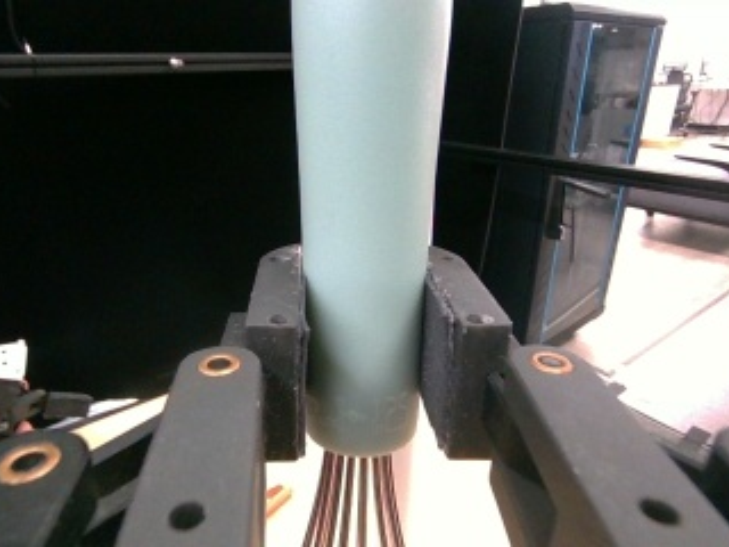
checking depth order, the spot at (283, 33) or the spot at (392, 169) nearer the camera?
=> The spot at (392, 169).
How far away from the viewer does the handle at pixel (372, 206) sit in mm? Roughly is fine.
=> 81 millimetres.
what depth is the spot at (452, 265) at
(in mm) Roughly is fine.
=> 97 millimetres.
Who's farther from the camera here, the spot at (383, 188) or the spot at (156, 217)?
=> The spot at (156, 217).
